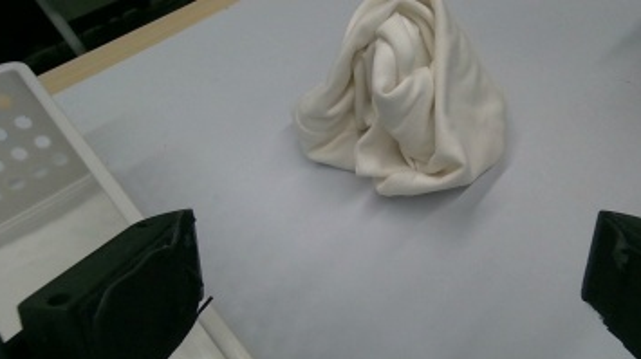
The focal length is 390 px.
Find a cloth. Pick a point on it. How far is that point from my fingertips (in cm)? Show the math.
Where the fingertips would meet: at (398, 223), depth ≈ 11.2 cm
Cloth: at (405, 100), depth ≈ 20.3 cm
Ahead = object depth − fingertip depth = 20.3 − 11.2 = 9.1 cm
Right of the fingertips ≈ 1.2 cm
Down from the fingertips ≈ -6.2 cm
Distance = √(ahead² + right² + down²) = √(9.1² + 1.2² + (-6.2)²) = 11.1 cm
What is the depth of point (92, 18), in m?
1.646
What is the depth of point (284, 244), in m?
0.233
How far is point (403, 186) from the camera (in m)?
0.224
